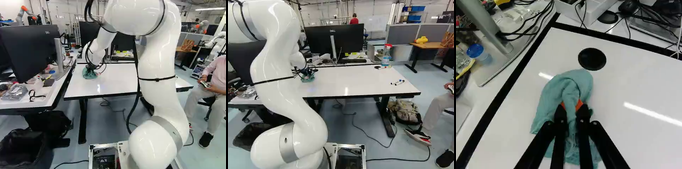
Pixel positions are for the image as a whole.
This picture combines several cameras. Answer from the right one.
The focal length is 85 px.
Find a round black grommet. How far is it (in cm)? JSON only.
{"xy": [592, 58], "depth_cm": 26.8}
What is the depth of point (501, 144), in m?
0.18
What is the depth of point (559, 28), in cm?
32.3
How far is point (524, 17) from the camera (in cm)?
41.2
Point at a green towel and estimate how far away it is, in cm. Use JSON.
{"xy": [572, 85], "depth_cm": 16.8}
